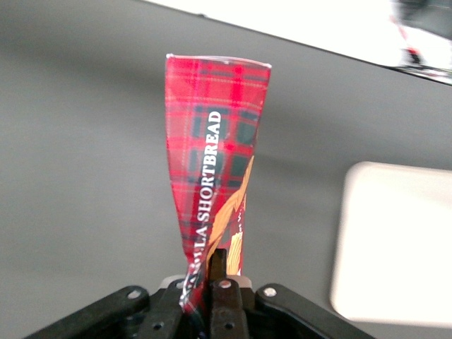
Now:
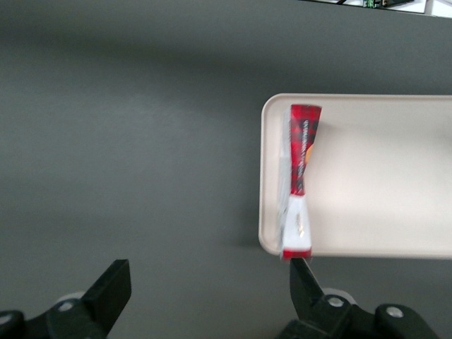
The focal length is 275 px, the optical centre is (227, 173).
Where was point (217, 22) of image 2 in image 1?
[311, 81]
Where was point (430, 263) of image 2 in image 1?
out of view
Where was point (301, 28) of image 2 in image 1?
[390, 98]
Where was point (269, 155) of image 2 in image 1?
[348, 218]
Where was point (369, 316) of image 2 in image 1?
on the gripper
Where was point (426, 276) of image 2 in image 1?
out of view
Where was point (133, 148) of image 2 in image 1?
hidden
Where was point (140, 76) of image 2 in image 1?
hidden
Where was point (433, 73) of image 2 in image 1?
out of view
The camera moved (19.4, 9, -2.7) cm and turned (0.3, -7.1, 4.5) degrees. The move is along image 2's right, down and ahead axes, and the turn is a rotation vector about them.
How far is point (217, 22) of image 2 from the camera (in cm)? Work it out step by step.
Match in image 1: (311, 81)
Lens distortion: small
Without the rotation = (311, 81) rotated by (-0.3, 7.1, -4.5) degrees = (342, 70)
Disparity in x = 342 - 217 = 125 px
Pixels from centre = 342 - 227 = 115 px
Depth = (focal length × move right - pixels from centre × move ahead) / disparity = (275 × 19.4 - 115 × (-2.7)) / 125 = (5335 - (-310.5)) / 125 = 5645.5 / 125 = 45.2 cm
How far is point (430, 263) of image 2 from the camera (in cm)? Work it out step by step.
Match in image 1: out of view, so can't triangulate
Depth by eye ≈ 45.6 cm
